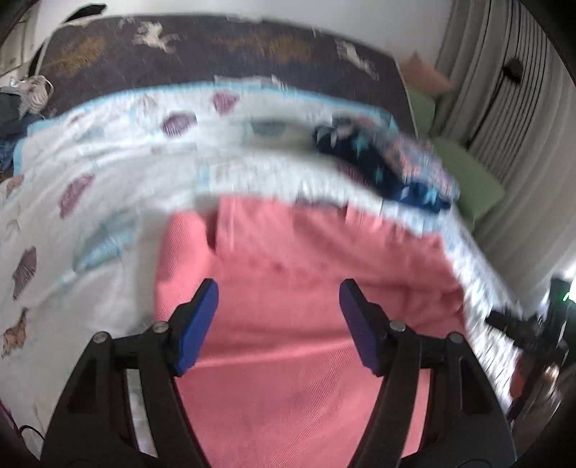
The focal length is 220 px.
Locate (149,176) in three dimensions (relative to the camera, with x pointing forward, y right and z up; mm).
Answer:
(274, -188, 76)

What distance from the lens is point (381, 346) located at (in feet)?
0.211

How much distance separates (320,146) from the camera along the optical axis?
481 millimetres

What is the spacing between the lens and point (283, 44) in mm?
667

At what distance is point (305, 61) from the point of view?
690 mm

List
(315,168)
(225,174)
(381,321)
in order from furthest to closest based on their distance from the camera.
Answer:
1. (315,168)
2. (225,174)
3. (381,321)

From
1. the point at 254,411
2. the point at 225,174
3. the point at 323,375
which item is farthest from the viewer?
the point at 225,174

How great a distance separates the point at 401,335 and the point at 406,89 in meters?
1.218

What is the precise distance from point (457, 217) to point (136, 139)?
38.48 inches

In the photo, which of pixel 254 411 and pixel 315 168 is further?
pixel 315 168

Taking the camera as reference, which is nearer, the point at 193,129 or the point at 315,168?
the point at 315,168

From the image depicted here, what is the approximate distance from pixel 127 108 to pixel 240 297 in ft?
2.105

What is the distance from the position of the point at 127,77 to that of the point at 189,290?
816 mm

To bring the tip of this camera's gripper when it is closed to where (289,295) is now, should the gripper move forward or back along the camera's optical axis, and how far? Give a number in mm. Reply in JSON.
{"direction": "forward", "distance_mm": 88}

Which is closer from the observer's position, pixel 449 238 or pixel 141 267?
pixel 141 267

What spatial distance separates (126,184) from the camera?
0.261 m

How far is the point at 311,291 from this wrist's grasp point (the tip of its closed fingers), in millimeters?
107

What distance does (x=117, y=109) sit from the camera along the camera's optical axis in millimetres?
462

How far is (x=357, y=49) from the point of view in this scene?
753 millimetres

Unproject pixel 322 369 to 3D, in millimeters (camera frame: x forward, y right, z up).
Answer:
(171, 39, -129)

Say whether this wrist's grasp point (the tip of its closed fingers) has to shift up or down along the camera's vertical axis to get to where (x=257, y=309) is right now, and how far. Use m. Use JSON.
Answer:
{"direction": "down", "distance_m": 0.043}

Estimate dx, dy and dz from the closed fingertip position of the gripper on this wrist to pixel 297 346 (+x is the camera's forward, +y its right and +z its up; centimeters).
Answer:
(5.4, 1.7, -7.4)

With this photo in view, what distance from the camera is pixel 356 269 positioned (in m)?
0.234

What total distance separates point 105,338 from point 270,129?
0.572m

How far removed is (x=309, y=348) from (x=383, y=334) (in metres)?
0.137

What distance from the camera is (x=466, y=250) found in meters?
0.398

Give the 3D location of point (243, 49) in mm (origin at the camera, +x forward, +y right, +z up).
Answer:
(626, -137, 674)
